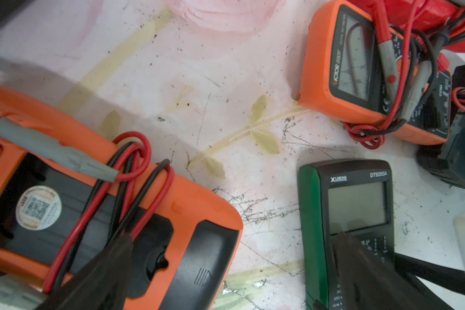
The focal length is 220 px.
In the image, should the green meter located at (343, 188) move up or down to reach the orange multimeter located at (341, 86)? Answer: Up
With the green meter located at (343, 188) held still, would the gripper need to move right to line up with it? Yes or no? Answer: Yes
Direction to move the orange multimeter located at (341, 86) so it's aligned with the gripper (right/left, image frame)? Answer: Left
